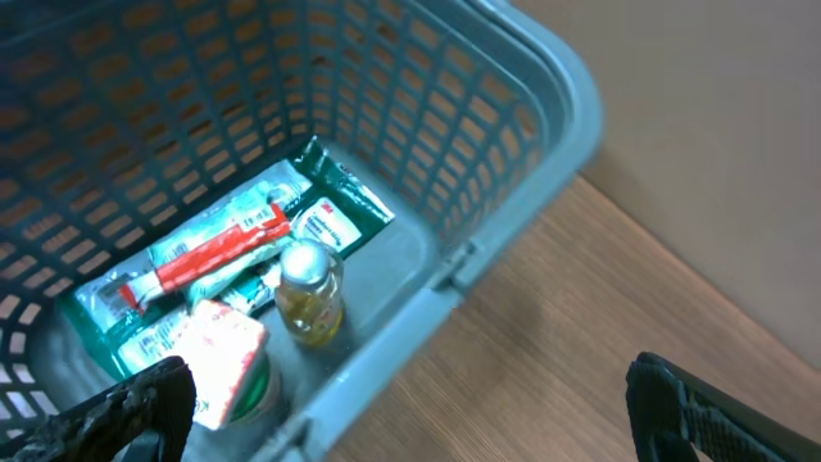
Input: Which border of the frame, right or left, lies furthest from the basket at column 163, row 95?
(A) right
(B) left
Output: (A) right
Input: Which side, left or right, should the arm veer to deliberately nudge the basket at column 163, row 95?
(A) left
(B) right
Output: (A) left
